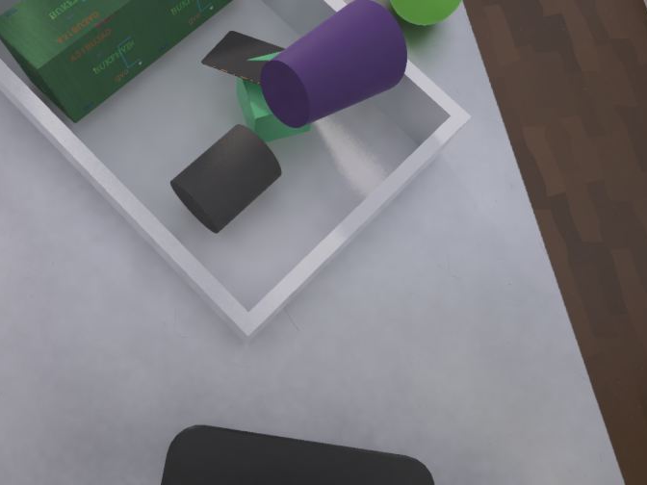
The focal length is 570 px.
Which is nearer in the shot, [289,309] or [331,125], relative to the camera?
[289,309]

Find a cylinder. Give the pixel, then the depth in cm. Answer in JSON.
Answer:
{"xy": [226, 177], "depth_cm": 45.7}

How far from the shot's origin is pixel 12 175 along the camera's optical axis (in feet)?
1.615

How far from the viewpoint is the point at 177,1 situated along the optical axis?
19.47 inches

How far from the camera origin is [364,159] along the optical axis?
542 millimetres

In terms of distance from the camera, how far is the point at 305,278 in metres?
0.431

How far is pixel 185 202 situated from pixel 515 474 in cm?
36.4

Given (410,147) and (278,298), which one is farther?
(410,147)

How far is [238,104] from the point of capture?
0.537m

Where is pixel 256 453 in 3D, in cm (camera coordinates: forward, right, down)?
(45.6, -5.4, 17.0)

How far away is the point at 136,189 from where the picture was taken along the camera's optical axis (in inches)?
19.78

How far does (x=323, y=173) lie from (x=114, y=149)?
19.3 centimetres

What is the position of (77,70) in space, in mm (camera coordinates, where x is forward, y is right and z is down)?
(459, -203, -142)

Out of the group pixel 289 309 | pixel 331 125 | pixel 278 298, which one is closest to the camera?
pixel 278 298

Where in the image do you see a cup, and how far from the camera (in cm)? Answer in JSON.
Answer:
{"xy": [335, 64], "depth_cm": 42.0}

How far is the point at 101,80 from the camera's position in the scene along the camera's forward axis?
486mm

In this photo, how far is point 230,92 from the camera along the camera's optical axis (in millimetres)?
539

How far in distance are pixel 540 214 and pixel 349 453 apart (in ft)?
4.115

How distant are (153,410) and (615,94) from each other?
1.669 metres
